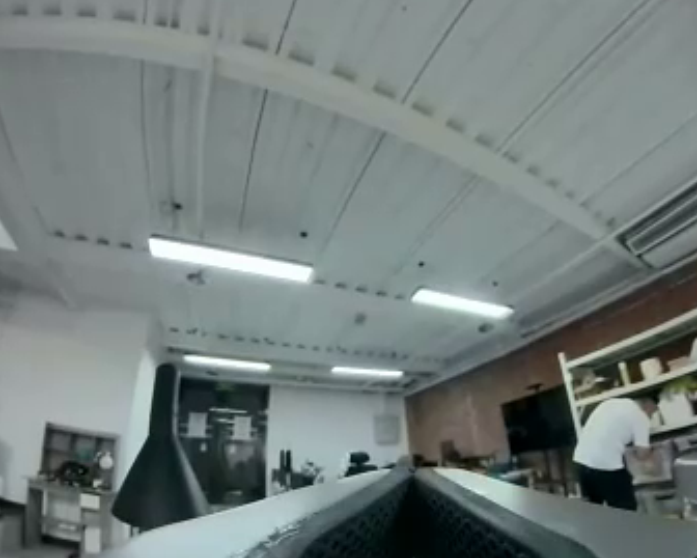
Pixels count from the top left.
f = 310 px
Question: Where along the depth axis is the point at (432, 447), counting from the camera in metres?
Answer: 4.45

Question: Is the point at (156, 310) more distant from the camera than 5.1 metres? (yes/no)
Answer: no

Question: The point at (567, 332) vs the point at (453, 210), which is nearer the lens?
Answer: point at (453, 210)

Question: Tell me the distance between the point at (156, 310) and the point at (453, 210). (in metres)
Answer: 3.75

